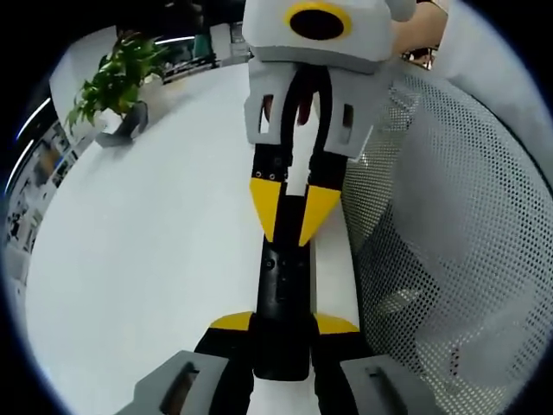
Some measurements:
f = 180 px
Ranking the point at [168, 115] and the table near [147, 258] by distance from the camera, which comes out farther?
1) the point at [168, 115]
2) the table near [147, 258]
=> 1
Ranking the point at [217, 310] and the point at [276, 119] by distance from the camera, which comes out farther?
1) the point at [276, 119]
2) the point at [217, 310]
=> 2
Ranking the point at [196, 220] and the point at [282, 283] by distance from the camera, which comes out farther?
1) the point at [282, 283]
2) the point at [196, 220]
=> 2
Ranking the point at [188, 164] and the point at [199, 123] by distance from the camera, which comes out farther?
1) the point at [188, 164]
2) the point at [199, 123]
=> 2
